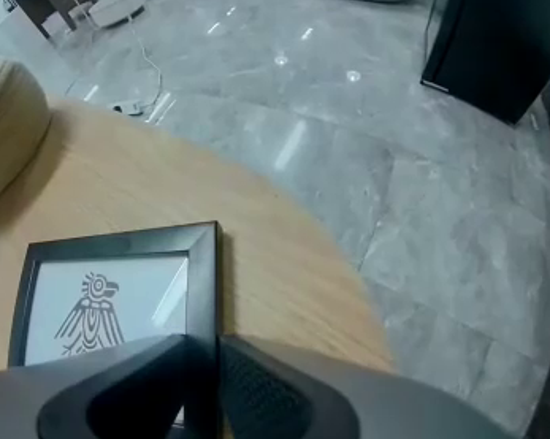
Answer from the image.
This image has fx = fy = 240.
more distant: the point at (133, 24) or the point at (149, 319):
The point at (133, 24).
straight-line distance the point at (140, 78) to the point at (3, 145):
1.082 metres.
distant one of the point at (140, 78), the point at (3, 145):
The point at (140, 78).
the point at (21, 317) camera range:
0.094 metres.
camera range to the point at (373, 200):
0.635 metres.
